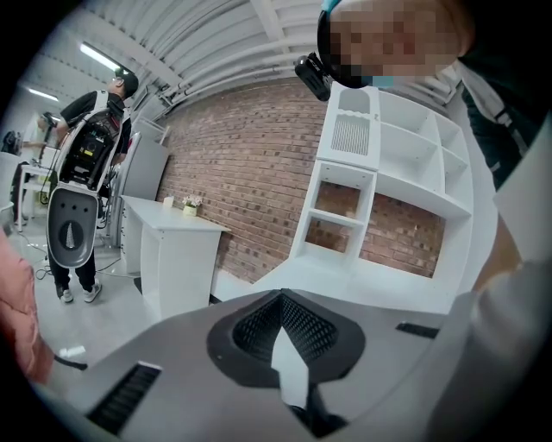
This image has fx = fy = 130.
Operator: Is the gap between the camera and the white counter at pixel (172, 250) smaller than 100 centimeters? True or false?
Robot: True
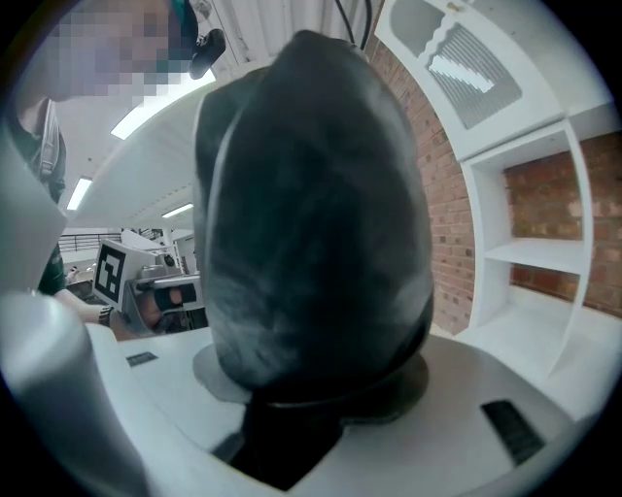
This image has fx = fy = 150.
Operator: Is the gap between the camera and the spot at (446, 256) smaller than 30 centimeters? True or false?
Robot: False
